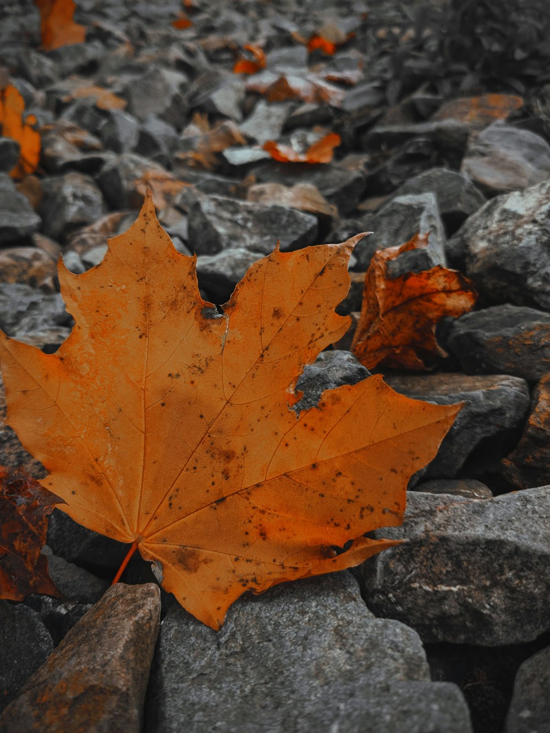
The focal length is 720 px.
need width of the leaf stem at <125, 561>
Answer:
Around 0.2 cm, I'd say.
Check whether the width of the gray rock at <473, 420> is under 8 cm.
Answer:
Yes.
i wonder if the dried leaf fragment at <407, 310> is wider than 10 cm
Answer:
No.
